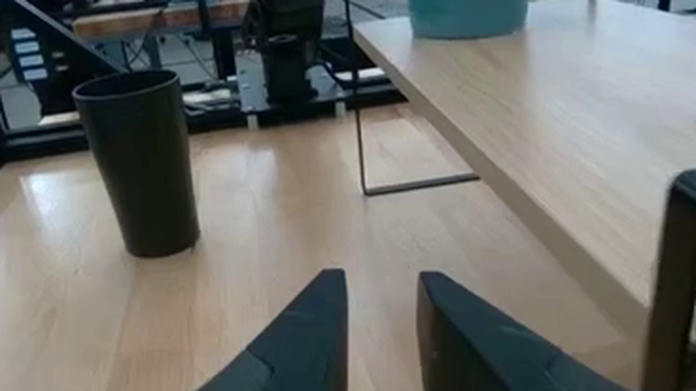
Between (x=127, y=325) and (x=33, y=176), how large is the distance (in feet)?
1.111

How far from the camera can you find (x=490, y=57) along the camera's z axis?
1.137ft

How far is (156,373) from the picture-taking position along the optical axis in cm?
34.4

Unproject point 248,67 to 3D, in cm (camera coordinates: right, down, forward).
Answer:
(-12.5, -16.1, 76.8)

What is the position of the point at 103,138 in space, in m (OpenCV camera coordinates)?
(-0.177, -0.041, 0.438)

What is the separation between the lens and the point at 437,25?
0.397 meters

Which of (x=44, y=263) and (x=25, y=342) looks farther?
(x=44, y=263)

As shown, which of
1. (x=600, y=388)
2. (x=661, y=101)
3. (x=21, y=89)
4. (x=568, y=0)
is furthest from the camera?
(x=21, y=89)

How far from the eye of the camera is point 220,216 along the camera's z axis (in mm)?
523

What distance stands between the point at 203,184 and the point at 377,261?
23.0cm

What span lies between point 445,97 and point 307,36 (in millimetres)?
458

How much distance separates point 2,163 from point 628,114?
67.6 centimetres

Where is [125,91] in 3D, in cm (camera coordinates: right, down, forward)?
(-17.7, -8.3, 48.2)

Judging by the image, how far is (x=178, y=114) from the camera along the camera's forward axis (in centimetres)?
45.8

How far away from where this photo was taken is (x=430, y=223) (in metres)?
0.480

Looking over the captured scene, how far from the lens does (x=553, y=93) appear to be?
10.67 inches

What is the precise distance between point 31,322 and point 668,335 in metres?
0.390

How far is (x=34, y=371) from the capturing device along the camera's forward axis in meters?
0.352

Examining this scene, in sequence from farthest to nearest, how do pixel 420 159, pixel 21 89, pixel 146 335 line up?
1. pixel 21 89
2. pixel 420 159
3. pixel 146 335

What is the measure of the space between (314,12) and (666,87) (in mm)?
494

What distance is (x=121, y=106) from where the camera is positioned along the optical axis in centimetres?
42.7

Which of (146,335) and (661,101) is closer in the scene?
(661,101)

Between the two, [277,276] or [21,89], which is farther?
[21,89]
